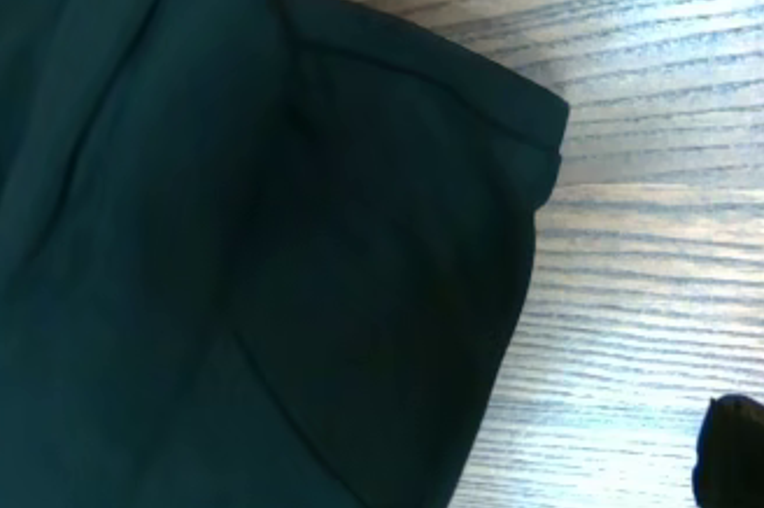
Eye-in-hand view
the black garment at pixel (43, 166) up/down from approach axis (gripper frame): down: 3.4 cm
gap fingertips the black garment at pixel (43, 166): 16.8 cm
